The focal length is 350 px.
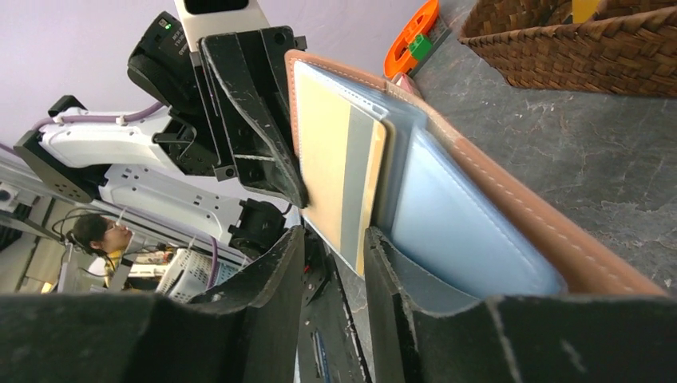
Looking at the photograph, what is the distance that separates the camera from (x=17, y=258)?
3.000m

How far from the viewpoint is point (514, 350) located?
0.031 m

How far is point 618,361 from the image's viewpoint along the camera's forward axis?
0.100 ft

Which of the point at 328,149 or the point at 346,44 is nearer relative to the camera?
the point at 328,149

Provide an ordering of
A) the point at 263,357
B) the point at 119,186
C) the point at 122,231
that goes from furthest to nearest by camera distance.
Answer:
the point at 122,231, the point at 119,186, the point at 263,357

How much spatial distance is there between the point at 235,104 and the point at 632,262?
246mm

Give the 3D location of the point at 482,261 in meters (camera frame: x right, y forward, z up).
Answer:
(0.042, 0.100, -0.020)

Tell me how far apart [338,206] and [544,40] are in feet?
0.642

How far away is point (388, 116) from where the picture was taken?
11.6 cm

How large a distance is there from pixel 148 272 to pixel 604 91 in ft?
4.843

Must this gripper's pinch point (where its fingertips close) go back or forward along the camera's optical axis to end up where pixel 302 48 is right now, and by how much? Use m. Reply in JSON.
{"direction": "forward", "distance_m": 0.096}

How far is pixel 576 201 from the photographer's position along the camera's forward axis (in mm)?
237

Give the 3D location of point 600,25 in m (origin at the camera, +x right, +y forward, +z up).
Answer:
(0.145, 0.187, 0.092)

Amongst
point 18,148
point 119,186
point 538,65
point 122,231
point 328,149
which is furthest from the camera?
point 122,231

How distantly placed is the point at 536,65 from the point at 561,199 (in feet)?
0.361

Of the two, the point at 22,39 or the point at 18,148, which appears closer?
the point at 18,148

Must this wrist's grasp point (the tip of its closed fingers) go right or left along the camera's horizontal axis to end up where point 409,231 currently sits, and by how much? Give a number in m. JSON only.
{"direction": "right", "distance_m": 0.028}

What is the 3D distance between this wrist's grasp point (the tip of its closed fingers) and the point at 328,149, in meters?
0.036

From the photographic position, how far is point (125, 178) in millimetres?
485

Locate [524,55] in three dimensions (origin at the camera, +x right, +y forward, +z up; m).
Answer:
(0.149, 0.273, 0.109)

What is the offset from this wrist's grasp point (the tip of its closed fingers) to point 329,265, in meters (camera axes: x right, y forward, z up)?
(-0.010, 0.385, -0.096)

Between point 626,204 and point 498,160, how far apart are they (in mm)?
121

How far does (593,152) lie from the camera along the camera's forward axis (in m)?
0.242

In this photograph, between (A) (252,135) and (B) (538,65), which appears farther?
(B) (538,65)

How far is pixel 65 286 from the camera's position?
698mm

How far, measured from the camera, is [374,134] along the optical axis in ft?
0.399

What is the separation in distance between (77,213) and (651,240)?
86.9 cm
